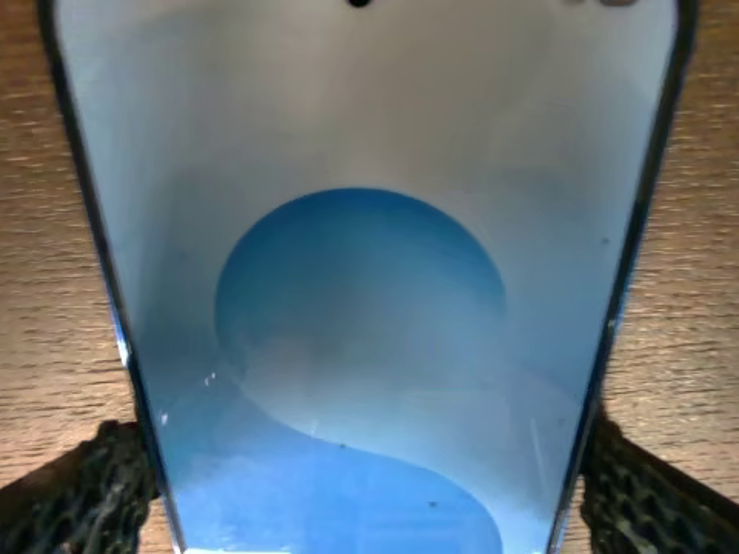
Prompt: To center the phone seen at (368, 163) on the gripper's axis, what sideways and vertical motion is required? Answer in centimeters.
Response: 0.0 to the left, then 5.6 up

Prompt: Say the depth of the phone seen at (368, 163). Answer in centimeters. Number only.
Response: 6.8

